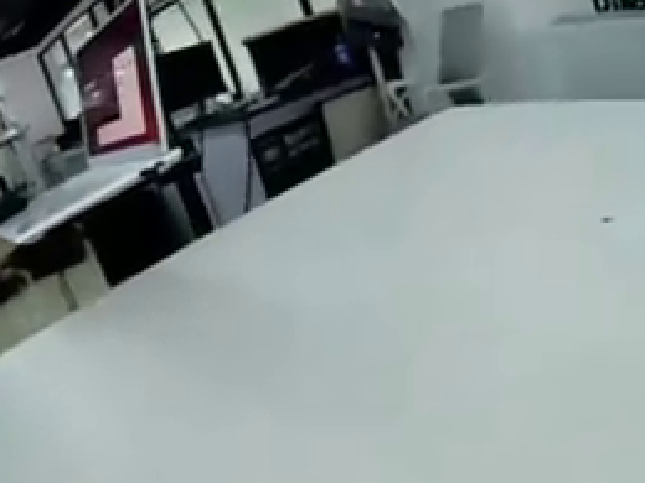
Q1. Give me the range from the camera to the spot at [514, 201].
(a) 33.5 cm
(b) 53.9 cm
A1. b

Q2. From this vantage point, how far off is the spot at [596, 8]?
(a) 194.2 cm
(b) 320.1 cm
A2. a

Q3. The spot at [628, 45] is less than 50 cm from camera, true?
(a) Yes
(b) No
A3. b

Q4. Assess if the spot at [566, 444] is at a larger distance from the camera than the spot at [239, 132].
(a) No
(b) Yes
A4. a

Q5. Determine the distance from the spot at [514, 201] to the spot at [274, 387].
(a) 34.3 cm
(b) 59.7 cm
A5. a

